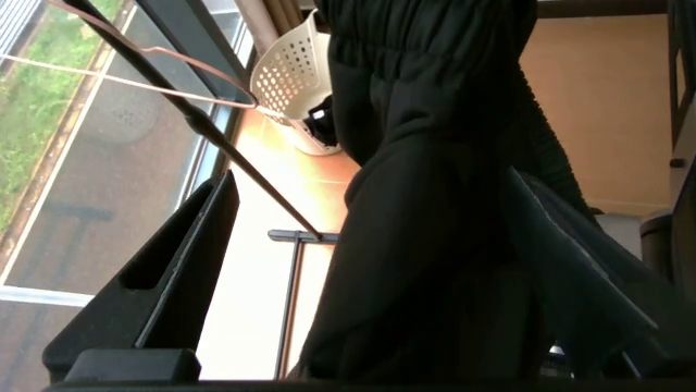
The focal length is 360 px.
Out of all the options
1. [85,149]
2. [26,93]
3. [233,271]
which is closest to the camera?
[26,93]

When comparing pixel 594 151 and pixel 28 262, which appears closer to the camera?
pixel 28 262

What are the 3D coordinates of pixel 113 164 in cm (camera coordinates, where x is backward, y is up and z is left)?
(-120.4, 10.9, 79.0)

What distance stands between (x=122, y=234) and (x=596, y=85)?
1.89 meters

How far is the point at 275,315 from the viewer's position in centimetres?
124.5

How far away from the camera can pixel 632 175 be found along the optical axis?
4.051 feet

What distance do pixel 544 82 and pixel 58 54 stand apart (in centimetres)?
165.0

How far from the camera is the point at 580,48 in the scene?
1422 mm

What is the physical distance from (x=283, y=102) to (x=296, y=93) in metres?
0.07

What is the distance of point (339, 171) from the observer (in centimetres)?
139.7

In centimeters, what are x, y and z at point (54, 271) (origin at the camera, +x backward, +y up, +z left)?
(-104.6, -22.4, 86.4)

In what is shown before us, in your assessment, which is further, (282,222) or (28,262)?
(282,222)

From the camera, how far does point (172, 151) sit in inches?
58.19

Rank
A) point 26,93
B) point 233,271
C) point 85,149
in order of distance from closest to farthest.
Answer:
point 26,93
point 85,149
point 233,271

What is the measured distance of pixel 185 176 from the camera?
146.7cm

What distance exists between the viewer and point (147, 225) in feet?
4.57

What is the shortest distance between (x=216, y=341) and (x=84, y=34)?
41.86 inches

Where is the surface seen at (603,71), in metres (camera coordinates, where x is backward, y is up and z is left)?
(-1.376, 0.495, -1.022)

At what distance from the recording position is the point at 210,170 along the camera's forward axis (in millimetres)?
1469

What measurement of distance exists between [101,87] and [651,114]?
192.4 cm

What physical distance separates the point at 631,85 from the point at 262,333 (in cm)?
166.2

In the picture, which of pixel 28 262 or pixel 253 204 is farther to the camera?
pixel 253 204

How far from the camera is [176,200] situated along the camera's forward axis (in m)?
1.46
